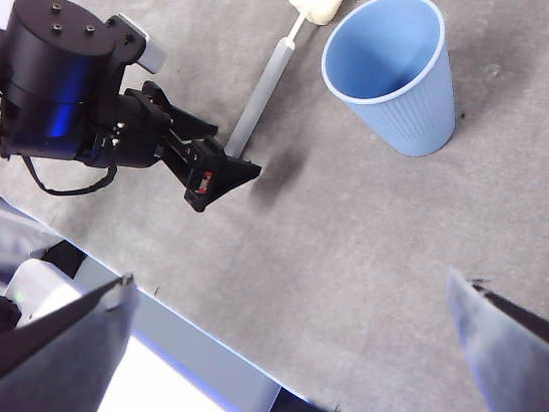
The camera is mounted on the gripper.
[INFO] the cup at <390, 71> distance from lens: 35.8 cm.
[INFO] how much farther the brush at <264, 89> is than the spot at pixel <4, 384>: 39.3 cm.
[INFO] depth order the spot at pixel <302, 198> vs the spot at pixel <417, 342> - farther: The spot at pixel <302, 198>.
[INFO] nearer of the spot at pixel <412, 323> and the spot at pixel <183, 108>: The spot at pixel <412, 323>.
[INFO] the spot at pixel <402, 55> depth estimate: 34.1 cm.
[INFO] the spot at pixel <294, 11> depth from viewpoint: 49.7 cm.
